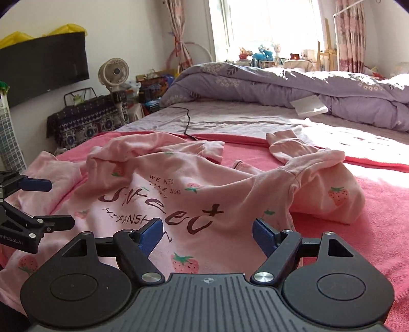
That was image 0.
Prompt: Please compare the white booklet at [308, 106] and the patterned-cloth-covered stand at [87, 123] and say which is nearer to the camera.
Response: The white booklet.

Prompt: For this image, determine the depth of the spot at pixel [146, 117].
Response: 857 millimeters.

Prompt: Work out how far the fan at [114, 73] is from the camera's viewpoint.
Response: 1283 millimeters.

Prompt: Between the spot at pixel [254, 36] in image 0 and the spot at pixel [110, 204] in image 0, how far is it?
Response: 3255 millimeters.

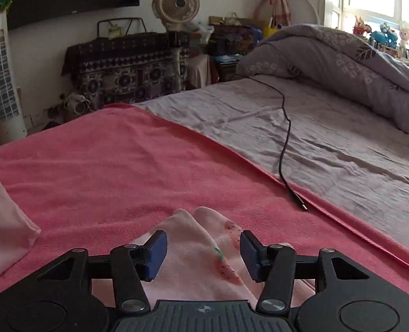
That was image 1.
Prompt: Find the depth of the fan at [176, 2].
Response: 1112 millimeters.

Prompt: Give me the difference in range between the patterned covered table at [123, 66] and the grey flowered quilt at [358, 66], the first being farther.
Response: 653 millimeters.

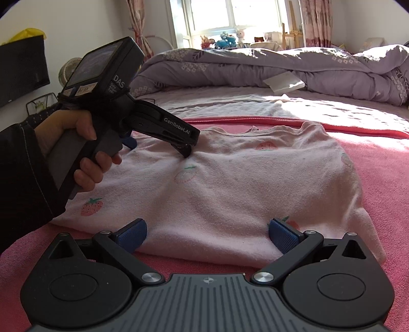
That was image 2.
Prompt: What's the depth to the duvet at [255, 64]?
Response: 763 millimeters.

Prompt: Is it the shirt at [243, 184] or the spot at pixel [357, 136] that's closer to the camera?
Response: The shirt at [243, 184].

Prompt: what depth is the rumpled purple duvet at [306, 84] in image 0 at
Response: 757 millimeters.

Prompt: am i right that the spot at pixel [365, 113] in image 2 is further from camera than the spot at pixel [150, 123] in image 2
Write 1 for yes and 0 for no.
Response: 1

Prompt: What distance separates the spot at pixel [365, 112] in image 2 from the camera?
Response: 456 millimeters.

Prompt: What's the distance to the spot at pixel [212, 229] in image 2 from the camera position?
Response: 147 millimeters.

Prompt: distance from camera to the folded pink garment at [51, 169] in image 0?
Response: 322 millimeters.

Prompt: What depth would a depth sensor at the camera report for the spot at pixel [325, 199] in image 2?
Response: 145 millimeters.

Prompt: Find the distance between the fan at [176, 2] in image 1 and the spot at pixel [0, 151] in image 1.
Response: 1220 millimeters.

